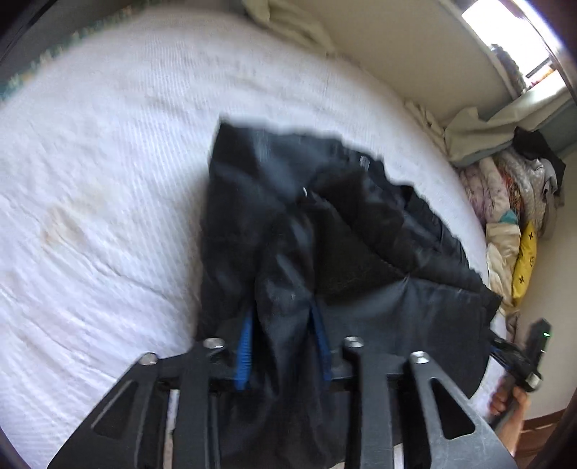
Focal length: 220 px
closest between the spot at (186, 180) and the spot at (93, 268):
the spot at (93, 268)
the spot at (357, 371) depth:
62 millimeters
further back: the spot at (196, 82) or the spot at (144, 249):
the spot at (196, 82)
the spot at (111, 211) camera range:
137 millimeters
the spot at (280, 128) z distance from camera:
264 millimeters
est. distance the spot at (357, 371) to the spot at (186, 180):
188 millimeters
